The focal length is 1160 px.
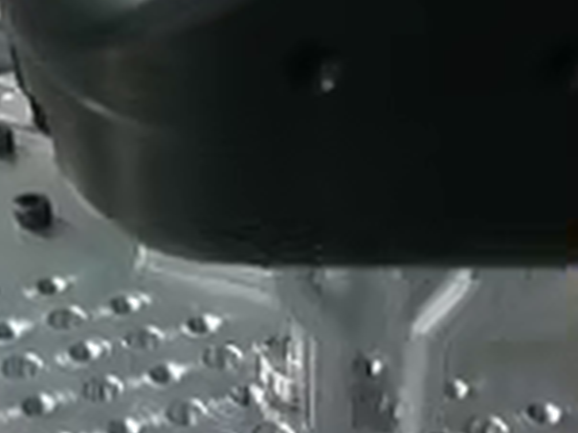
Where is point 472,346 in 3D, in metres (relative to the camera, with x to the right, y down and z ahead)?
(0.042, 0.030, 0.266)

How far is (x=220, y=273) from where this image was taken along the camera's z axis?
0.285m

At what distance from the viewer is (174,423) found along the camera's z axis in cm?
24.0

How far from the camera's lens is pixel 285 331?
269 mm

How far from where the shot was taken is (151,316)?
273 mm

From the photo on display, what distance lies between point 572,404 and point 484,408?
0.77 inches

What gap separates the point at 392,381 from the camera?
25.1 cm

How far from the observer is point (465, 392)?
0.830 feet

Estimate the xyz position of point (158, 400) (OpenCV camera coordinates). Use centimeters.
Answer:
(-2.8, 3.9, 24.7)

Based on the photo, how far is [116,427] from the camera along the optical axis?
0.239m

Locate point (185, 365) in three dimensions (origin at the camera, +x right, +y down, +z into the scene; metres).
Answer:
(-0.023, 0.033, 0.257)

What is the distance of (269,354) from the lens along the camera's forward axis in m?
0.260

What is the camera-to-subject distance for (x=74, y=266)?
290 mm
